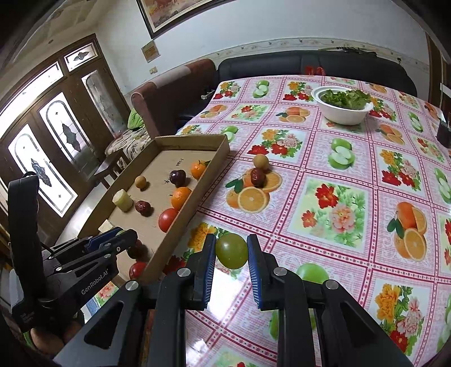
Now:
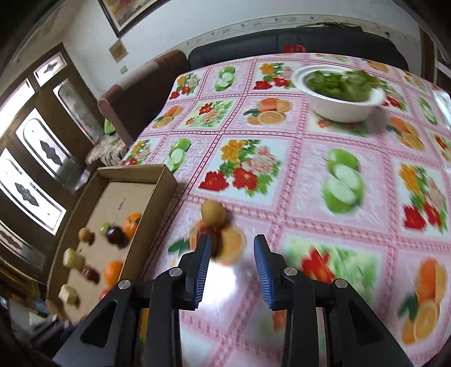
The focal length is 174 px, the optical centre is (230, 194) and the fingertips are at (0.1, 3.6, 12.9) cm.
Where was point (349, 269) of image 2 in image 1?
[347, 196]
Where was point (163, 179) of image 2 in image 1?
[224, 144]
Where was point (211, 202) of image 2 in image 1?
[261, 156]
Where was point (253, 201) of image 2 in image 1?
[285, 160]
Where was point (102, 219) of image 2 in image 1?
[156, 173]
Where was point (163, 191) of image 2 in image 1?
[223, 151]
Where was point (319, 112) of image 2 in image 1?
[328, 117]
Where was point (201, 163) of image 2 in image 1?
[247, 140]
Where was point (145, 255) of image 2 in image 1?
[204, 191]
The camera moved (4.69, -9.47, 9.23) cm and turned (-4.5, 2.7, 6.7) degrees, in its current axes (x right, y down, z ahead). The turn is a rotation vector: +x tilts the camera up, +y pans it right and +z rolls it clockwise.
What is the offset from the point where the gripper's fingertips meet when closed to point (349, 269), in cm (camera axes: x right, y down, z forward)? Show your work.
In image 1: (347, 196)
Lens distortion: too large to triangulate
Depth ≈ 11.2 cm
Right of the camera ≈ 10.1 cm
Down from the camera ≈ 6.4 cm
Offset = (right, down, depth) - fingertips = (10.1, 6.4, 11.2) - (0.1, 3.6, 12.9) = (10.0, 2.8, -1.7) cm
Would the fingertips close on that exact spot? no
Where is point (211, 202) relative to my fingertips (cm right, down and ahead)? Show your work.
In image 1: (261, 156)
Lens distortion: small
Corrected for the turn = (261, 156) rotated by (4.5, -2.7, -6.7) degrees = (248, 139)
Disparity in y = 139 - 202 = -63 px
Pixels from centre = 139 - 194 = -55 px
Depth = (focal length * move down - pixels from centre * move ahead) / disparity = (174 * (-9.47) - (-55) * 9.23) / (-63) = (-1647.78 - (-507.65)) / (-63) = -1140.13 / (-63) = 18.1 cm
Right of the camera = (x - centre x) * depth / focal length = (211 - 230) * 18.1 / 174 = -2.0 cm
Down from the camera = (y - centre y) * depth / focal length = (202 - 194) * 18.1 / 174 = 0.8 cm
Offset = (right, down, depth) - fingertips = (-2.0, 0.8, 18.1) - (0.1, 3.6, 12.9) = (-2.1, -2.8, 5.2) cm
Would the fingertips close on that exact spot? no
